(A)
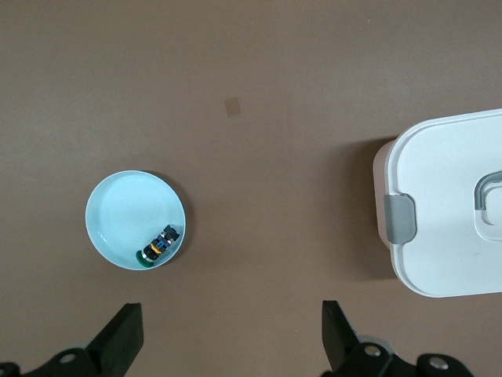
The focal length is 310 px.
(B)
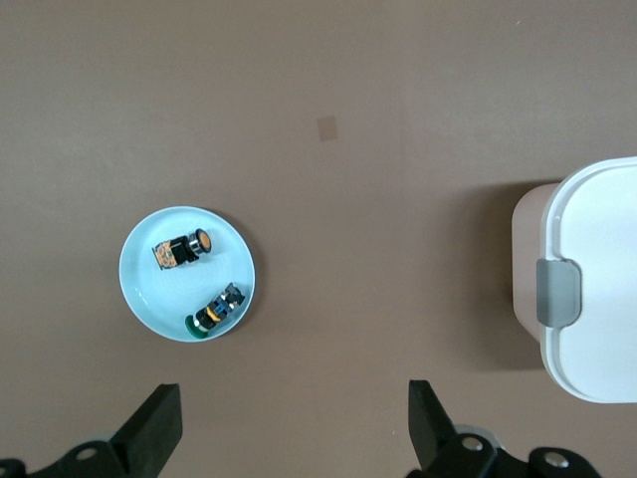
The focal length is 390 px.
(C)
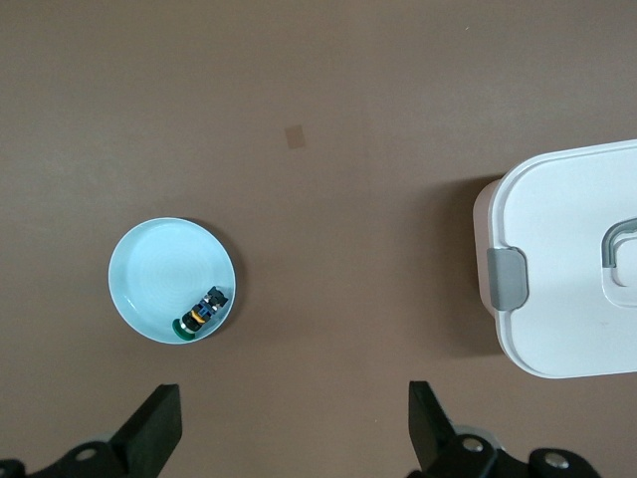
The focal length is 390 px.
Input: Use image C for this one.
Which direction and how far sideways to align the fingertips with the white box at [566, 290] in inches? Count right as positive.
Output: 10.1
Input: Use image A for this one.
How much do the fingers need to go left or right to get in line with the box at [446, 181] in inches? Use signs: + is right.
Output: 9.9
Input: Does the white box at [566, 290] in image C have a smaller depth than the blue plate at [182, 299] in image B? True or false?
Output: True.
